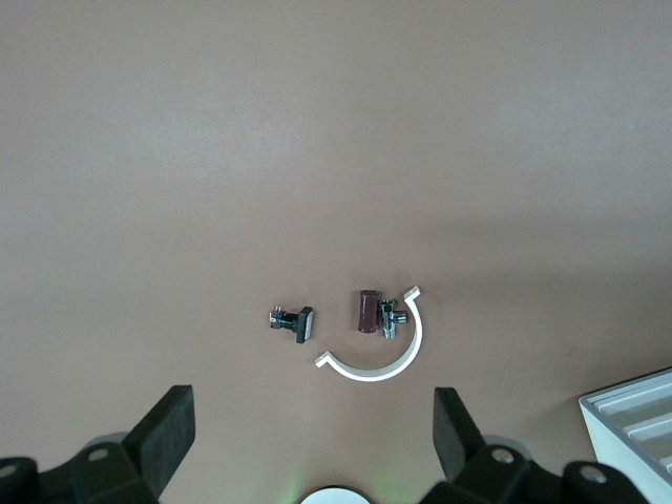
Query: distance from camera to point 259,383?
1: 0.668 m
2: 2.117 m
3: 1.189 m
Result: 1
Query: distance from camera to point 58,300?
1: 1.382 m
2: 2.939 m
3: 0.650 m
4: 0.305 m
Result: 3
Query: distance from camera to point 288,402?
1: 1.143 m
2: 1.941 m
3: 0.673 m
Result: 3
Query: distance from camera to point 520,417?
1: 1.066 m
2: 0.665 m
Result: 2
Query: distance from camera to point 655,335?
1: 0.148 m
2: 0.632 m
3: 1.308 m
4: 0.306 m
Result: 2
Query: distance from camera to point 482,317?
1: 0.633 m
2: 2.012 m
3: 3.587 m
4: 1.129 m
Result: 1
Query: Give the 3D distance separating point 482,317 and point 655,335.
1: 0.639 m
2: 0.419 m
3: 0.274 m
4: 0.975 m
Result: 3
